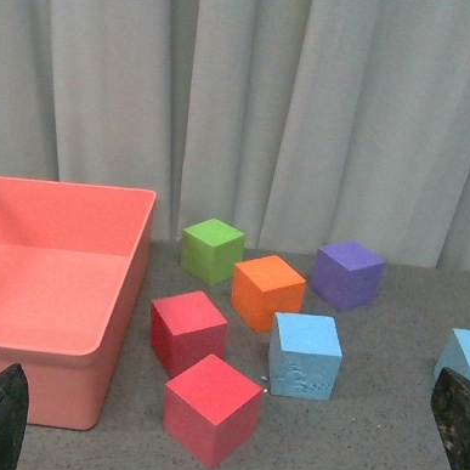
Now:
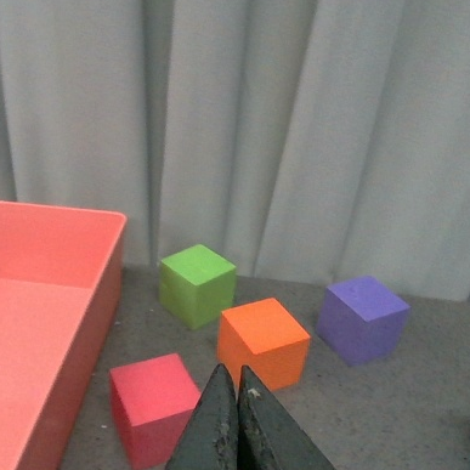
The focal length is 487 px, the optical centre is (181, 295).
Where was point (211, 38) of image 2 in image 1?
[225, 50]
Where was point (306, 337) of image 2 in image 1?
[303, 281]
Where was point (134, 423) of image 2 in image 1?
[174, 333]
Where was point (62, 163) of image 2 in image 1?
[100, 153]
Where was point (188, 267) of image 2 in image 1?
[206, 234]
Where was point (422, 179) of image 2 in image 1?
[393, 162]
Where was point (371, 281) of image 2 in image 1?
[354, 244]
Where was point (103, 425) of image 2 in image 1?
[144, 349]
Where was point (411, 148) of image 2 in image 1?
[384, 138]
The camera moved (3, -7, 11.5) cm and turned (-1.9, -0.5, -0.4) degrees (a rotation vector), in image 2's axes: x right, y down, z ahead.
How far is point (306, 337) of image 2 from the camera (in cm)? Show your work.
In image 1: (303, 281)
Lens distortion: small
Without the rotation = (303, 281) rotated by (1.9, 0.5, 0.4) degrees = (308, 266)
Shift in y = 266 - 337 = -71 px
Pixels from centre = 266 - 295 = -29 px
Depth = (focal length * move down - pixels from centre * move ahead) / shift = (487 * (-7) - (-29) * 11.5) / (-71) = (-3409 - (-333.5)) / (-71) = -3075.5 / (-71) = 43.3 cm
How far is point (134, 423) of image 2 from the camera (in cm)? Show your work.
In image 1: (174, 333)
Lens distortion: small
Without the rotation = (174, 333) rotated by (1.9, 0.5, 0.4) degrees = (178, 317)
Shift in y = 317 - 423 = -106 px
Pixels from centre = 317 - 295 = 22 px
Depth = (focal length * move down - pixels from centre * move ahead) / shift = (487 * (-7) - 22 * 11.5) / (-106) = (-3409 - 253) / (-106) = -3662 / (-106) = 34.5 cm
